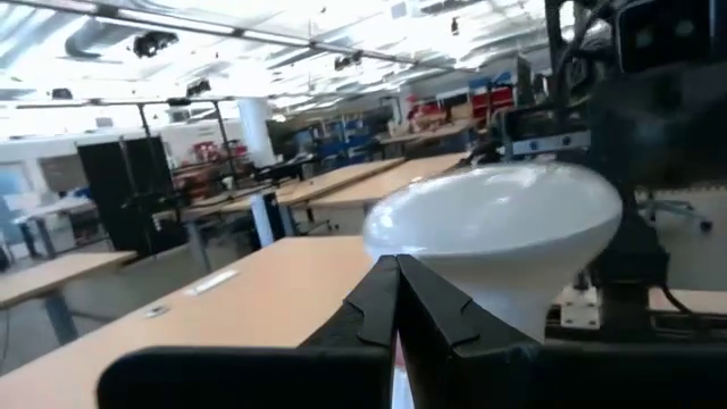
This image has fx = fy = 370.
Q1. distance from camera to pixel (133, 315)? (Unit: cm) Reply in plain English.
A1. The camera sees pixel (133, 315) at a depth of 105cm.

Q2. Camera distance of pixel (492, 57)? (Unit: cm) Reply in plain English.
A2. Seen from the camera, pixel (492, 57) lies at a depth of 524cm.

Q3. I want to know how far pixel (133, 315) is from pixel (492, 57). (Unit: cm) Reply in plain English.
A3. As the crow flies, pixel (133, 315) to pixel (492, 57) is 546cm.

Q4. Does pixel (364, 356) or pixel (143, 244) sit farther from the camera? Reply in plain English.
A4. From the camera's viewpoint, the farther of pixel (364, 356) and pixel (143, 244) is pixel (143, 244).

Q5. depth of pixel (186, 310)
(Unit: cm) Reply in plain English.
A5. From the viewpoint of this photo, pixel (186, 310) is 101cm away.

